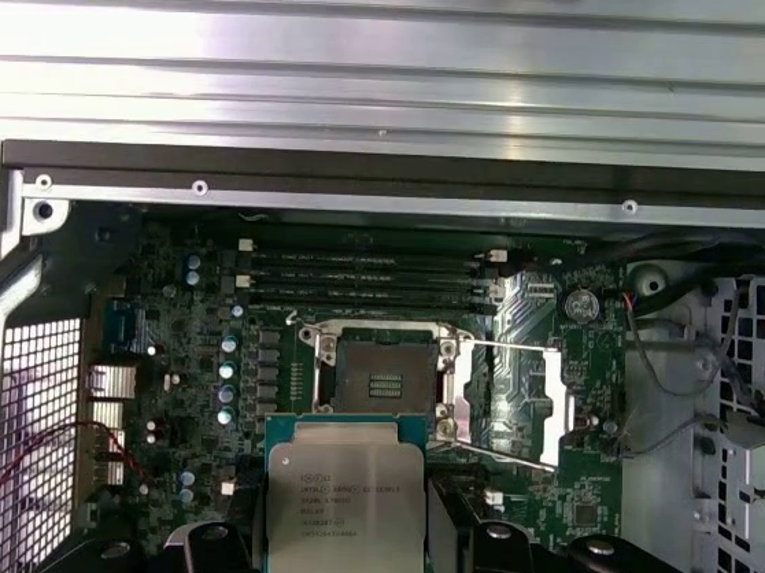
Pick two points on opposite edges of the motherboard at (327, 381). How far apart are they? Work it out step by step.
Physical size ≈ 30.5 cm
Opposite edges: (89, 381), (623, 381)
Size in the image = 623 - 89 = 534 px
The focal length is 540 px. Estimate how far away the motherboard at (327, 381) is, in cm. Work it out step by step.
Depth = focal length · physical size / size in the image = 540 · 30.5 / 534 = 30.8 cm
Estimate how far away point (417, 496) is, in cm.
14.1
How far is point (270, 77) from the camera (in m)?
0.344
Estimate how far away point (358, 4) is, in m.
0.345
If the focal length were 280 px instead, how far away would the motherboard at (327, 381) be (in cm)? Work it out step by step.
Depth = focal length · physical size / size in the image = 280 · 30.5 / 534 = 16.0 cm
